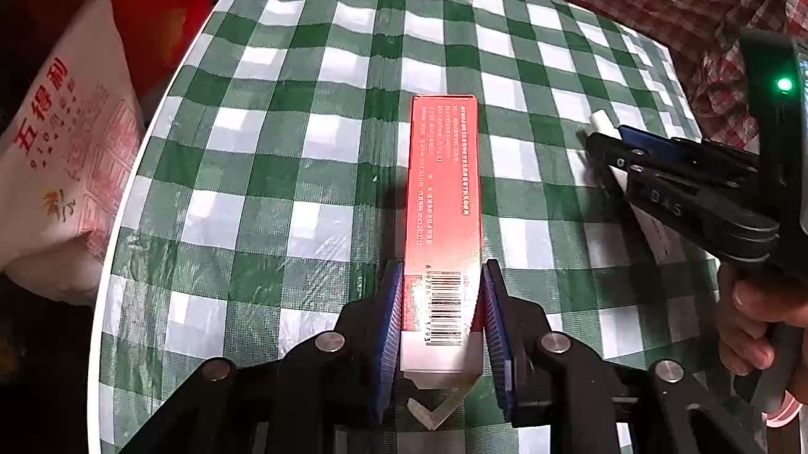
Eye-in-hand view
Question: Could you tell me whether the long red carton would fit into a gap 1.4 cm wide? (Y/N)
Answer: N

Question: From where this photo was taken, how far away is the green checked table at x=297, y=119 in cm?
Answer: 21.4 cm

